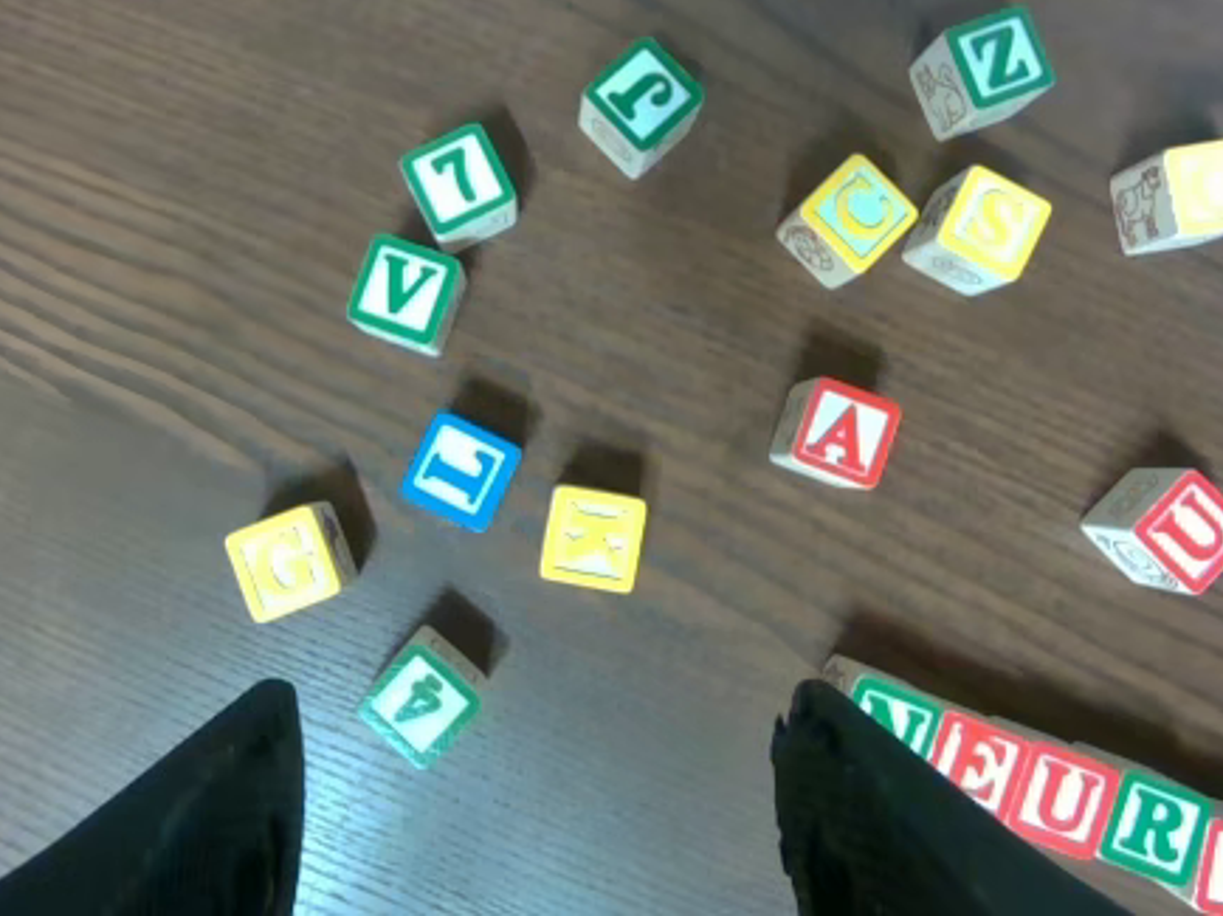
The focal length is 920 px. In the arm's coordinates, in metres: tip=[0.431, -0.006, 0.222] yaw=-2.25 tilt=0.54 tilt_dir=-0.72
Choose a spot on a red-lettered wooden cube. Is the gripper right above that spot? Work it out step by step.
Red-lettered wooden cube: pixel (838, 424)
Spot straight below the gripper: (513, 559)
Offset right in the picture: about 0.105 m
Offset up in the picture: about 0.047 m
Picture right, in the arm's axes = (cos(yaw), sin(yaw)) = (cos(-2.25), sin(-2.25)) = (-0.628, -0.778)
Picture up, in the arm's axes = (-sin(yaw), cos(yaw)) = (0.778, -0.628)
Move = offset right * picture right + offset up * picture up = 0.105 * (-0.628, -0.778) + 0.047 * (0.778, -0.628) = (-0.029, -0.111) m
New position = tip + move = (0.431, -0.006) + (-0.029, -0.111) = (0.402, -0.117) m
Distance to move = sqrt((-0.029)^2 + (-0.111)^2) = 0.115 m
Lined up (within 0.02 m)? 0.115 >= 0.02, so no
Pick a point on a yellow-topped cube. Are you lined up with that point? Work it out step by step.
Yellow-topped cube: pixel (982, 226)
Spot straight below the gripper: (513, 559)
Offset right in the picture: about 0.151 m
Offset up in the picture: about 0.112 m
Picture right, in the arm's axes = (cos(yaw), sin(yaw)) = (cos(-2.25), sin(-2.25)) = (-0.628, -0.778)
Picture up, in the arm's axes = (-sin(yaw), cos(yaw)) = (0.778, -0.628)
Move = offset right * picture right + offset up * picture up = 0.151 * (-0.628, -0.778) + 0.112 * (0.778, -0.628) = (-0.008, -0.188) m
New position = tip + move = (0.431, -0.006) + (-0.008, -0.188) = (0.423, -0.194) m
Distance to move = sqrt((-0.008)^2 + (-0.188)^2) = 0.188 m
Lined up (within 0.02 m)? 0.188 >= 0.02, so no
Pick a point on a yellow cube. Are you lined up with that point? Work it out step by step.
Yellow cube: pixel (587, 553)
Spot straight below the gripper: (513, 559)
Offset right in the picture: about 0.023 m
Offset up in the picture: about 0.005 m
Picture right, in the arm's axes = (cos(yaw), sin(yaw)) = (cos(-2.25), sin(-2.25)) = (-0.628, -0.778)
Picture up, in the arm's axes = (-sin(yaw), cos(yaw)) = (0.778, -0.628)
Move = offset right * picture right + offset up * picture up = 0.023 * (-0.628, -0.778) + 0.005 * (0.778, -0.628) = (-0.011, -0.021) m
New position = tip + move = (0.431, -0.006) + (-0.011, -0.021) = (0.420, -0.027) m
Distance to move = sqrt((-0.011)^2 + (-0.021)^2) = 0.024 m
Lined up (within 0.02 m)? 0.024 >= 0.02, so no
